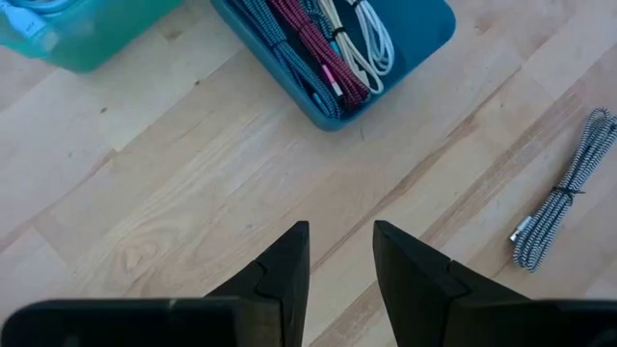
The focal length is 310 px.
Question: For this image, determine the depth of the dark teal bin at (424, 39).
Answer: The dark teal bin at (424, 39) sits about 0.261 m away.

Question: Please tell me the depth of point (500, 198) as seen from the camera.
Answer: 0.284 m.

Question: What's the distance from my viewpoint to point (178, 163)?
Answer: That's 0.273 m.

